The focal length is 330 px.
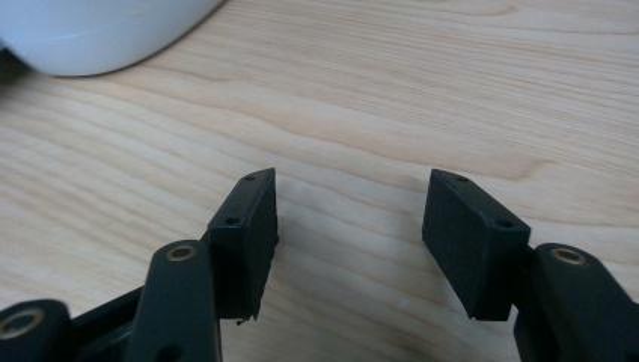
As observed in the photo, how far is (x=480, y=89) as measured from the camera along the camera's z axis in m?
0.144

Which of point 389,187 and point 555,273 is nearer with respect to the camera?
point 555,273

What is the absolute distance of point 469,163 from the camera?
0.125 meters

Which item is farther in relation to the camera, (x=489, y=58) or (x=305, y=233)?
(x=489, y=58)

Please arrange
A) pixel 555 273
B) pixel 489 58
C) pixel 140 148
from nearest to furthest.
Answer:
pixel 555 273
pixel 140 148
pixel 489 58

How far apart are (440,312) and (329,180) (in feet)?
0.189

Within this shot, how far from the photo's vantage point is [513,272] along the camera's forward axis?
0.068 meters

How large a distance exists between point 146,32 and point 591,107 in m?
0.194

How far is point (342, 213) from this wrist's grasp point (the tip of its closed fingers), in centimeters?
0.7

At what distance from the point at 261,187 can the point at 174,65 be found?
10.6cm

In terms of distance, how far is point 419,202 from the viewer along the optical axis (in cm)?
11.8

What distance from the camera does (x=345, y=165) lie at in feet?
0.415

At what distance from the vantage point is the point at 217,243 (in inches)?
2.68

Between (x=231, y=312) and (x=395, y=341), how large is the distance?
51 millimetres

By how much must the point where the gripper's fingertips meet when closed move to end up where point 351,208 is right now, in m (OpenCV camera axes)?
(0.003, 0.004, 0.005)

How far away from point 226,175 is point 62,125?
80mm

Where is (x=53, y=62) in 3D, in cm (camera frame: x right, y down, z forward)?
(-11.3, -5.0, 13.9)

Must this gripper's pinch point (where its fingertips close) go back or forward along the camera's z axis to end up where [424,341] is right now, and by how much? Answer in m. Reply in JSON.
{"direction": "back", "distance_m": 0.017}

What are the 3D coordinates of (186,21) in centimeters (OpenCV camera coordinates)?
(-6.4, -7.7, 15.7)

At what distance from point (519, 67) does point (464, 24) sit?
37 mm

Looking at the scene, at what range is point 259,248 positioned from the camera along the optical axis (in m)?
0.077

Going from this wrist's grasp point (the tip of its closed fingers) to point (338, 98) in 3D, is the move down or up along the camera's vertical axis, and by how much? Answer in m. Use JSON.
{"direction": "up", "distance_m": 0.042}

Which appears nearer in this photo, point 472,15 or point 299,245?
point 299,245

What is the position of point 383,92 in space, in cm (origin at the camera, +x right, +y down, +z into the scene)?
(2.9, -3.9, 14.5)

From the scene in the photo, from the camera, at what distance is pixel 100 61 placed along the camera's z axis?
0.141 metres

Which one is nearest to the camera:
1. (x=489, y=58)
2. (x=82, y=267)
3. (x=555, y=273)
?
(x=555, y=273)

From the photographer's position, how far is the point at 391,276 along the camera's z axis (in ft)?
0.345
